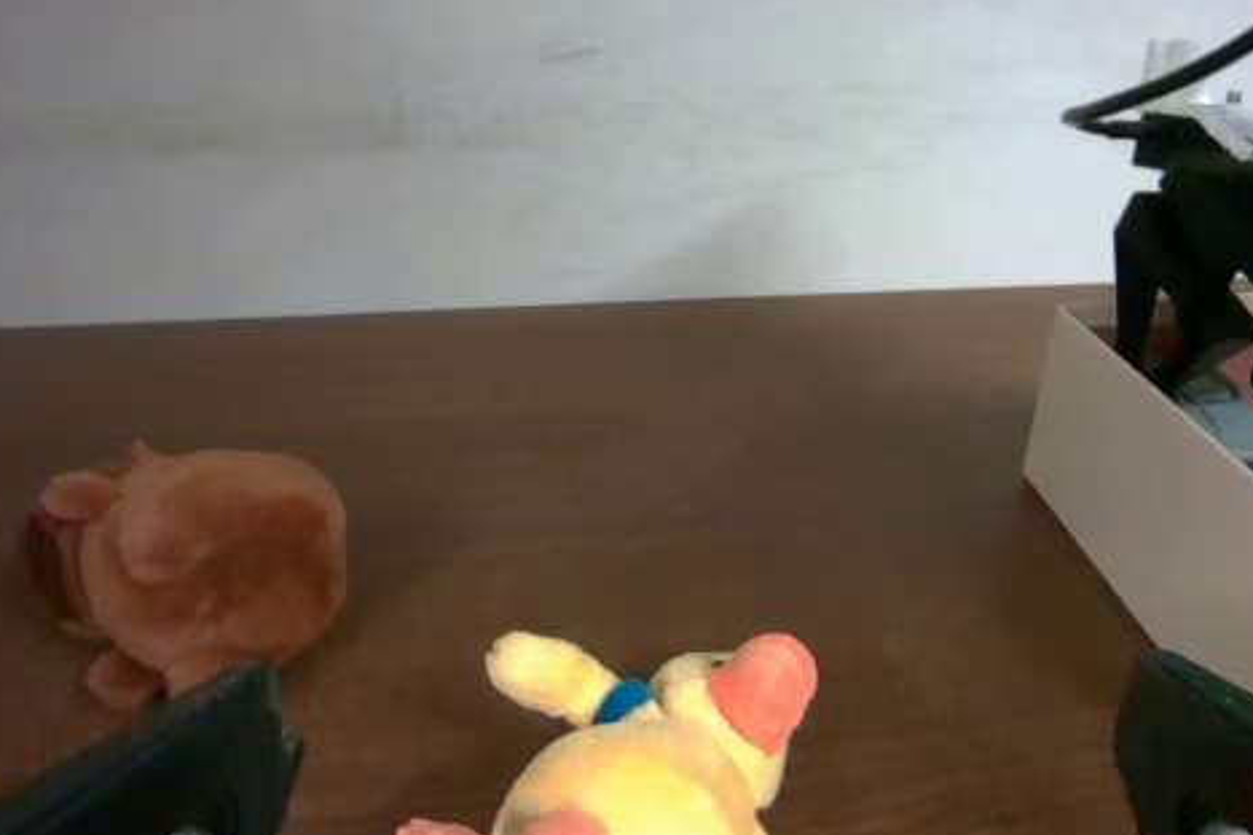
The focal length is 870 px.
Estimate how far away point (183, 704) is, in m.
0.079
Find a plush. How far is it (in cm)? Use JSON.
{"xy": [183, 543], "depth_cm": 28.6}
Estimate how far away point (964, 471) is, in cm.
43.4
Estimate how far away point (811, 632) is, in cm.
34.0
